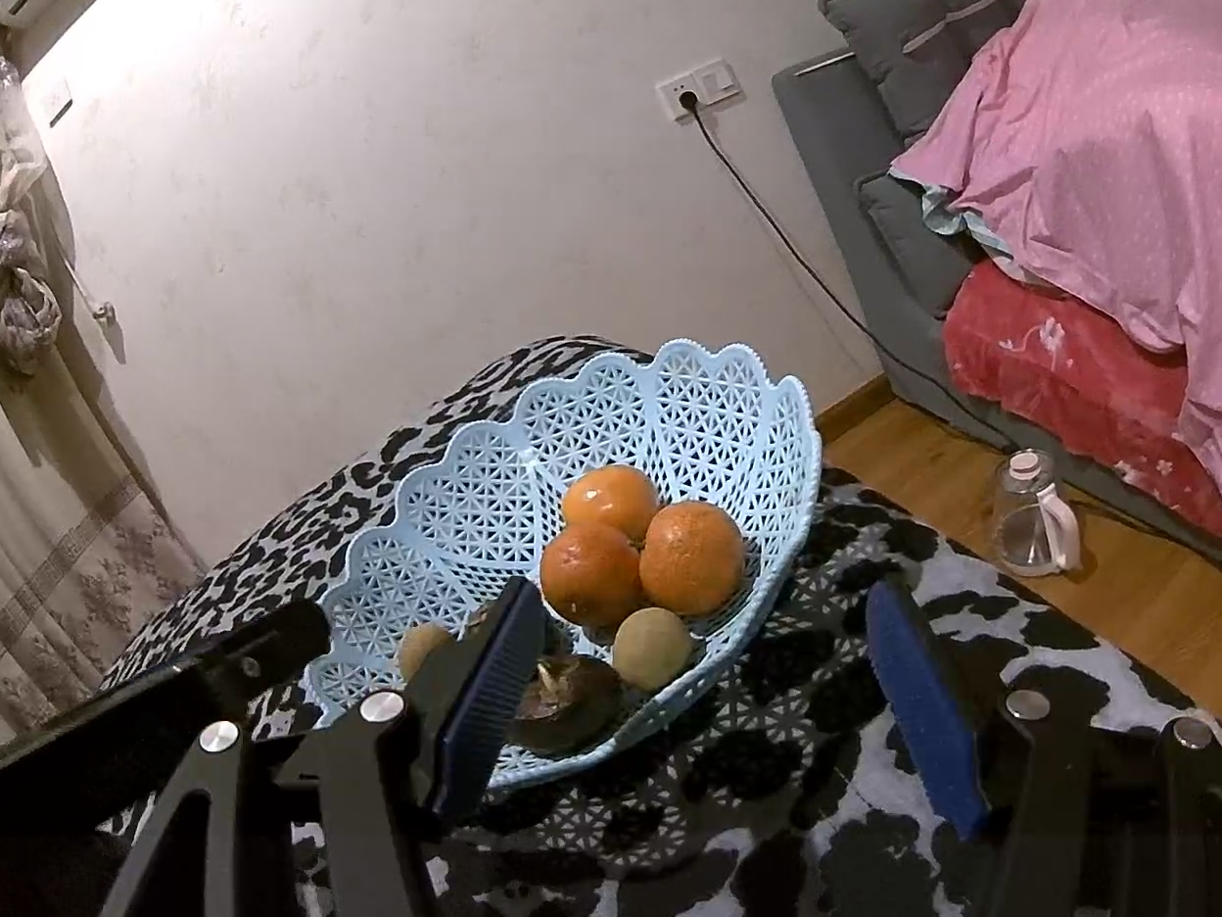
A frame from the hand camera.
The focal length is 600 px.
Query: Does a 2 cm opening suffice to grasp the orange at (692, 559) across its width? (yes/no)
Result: No
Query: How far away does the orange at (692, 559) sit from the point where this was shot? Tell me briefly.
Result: 19.3 cm, roughly.
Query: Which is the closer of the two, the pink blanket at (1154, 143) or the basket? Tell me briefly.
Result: The basket, it seems.
